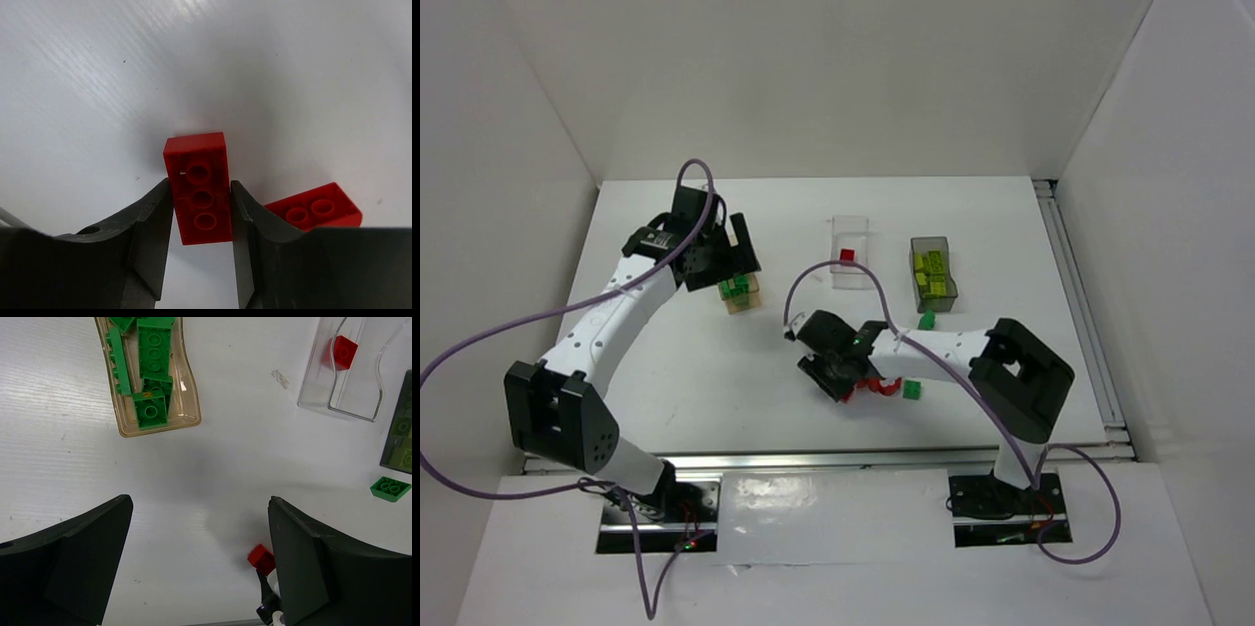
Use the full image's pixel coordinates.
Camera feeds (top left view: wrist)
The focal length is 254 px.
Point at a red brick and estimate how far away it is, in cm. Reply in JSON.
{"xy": [198, 188], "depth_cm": 13.3}
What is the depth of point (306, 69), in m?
0.131
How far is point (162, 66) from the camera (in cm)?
12.9
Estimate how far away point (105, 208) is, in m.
0.168
